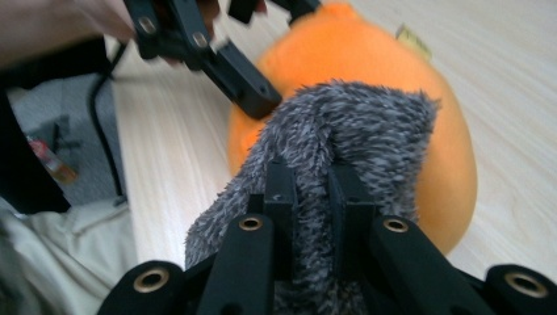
For the log: distance between the point at (544,145) and the grey fuzzy cloth at pixel (340,131)?
22.0 cm
Would you say the point at (305,66) or the point at (375,129) is farther from the camera?
the point at (305,66)
What is the distance between the camera and the point at (544,145)?
21.7 cm
how much farther is the point at (442,26) compared to the grey fuzzy cloth at pixel (340,131)
22.5 cm
Quick one: depth of the point at (80,124)?
123.6 cm
Please compute the straight-line distance between the point at (375,129) and the point at (61,129).
149.6 cm
Tell me how far into the scene the point at (83,118) sits, measured from the camera.
125.3 cm
